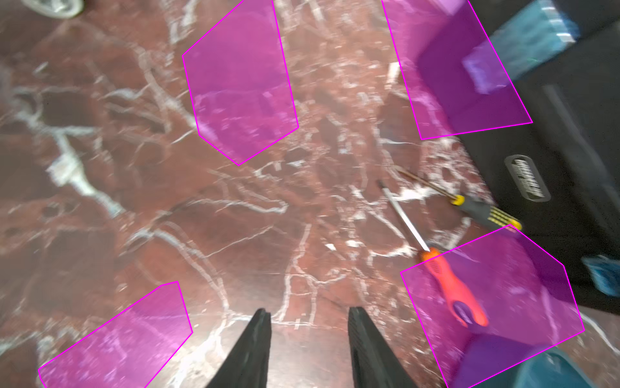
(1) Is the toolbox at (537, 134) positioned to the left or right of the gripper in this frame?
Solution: right
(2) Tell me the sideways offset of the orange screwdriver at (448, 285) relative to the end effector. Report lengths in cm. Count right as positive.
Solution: +16.0
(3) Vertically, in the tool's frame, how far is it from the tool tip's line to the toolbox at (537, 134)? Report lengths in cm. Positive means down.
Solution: -3.5
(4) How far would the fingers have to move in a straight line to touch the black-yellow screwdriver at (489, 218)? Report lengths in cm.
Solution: 29.8
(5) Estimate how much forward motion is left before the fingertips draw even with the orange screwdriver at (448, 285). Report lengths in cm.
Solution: 11.5
